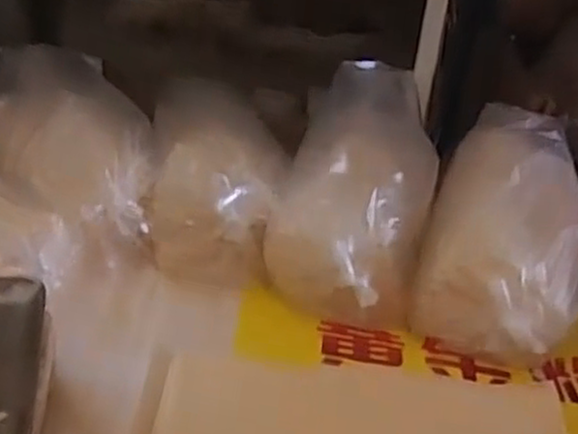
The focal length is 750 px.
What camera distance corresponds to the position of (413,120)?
852 mm

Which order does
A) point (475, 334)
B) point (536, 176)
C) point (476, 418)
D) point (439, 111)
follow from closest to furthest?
1. point (476, 418)
2. point (475, 334)
3. point (536, 176)
4. point (439, 111)

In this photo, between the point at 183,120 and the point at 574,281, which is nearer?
the point at 574,281

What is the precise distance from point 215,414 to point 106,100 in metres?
0.35

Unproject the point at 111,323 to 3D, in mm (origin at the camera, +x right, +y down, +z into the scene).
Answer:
(-163, 97, 682)

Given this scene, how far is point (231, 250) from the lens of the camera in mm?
753

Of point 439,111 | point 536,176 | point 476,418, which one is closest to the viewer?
point 476,418

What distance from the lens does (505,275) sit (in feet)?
2.14

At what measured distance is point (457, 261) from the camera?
68.0cm

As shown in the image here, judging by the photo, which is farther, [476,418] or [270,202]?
[270,202]

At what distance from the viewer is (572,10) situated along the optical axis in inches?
45.49

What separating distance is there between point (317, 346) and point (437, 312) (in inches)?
4.57

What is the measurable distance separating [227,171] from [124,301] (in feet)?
0.54

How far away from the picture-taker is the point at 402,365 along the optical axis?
689 mm

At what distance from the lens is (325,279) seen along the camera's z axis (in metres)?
0.71

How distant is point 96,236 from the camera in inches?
29.00

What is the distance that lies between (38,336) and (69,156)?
262mm

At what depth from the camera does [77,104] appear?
773mm

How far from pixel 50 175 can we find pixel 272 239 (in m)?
0.23

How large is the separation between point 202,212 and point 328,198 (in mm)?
122

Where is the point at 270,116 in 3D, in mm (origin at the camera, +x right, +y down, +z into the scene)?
(-32, -175, 1312)

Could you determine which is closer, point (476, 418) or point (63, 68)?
point (476, 418)

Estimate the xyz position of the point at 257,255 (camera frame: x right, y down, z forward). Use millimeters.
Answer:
(-32, 38, 750)
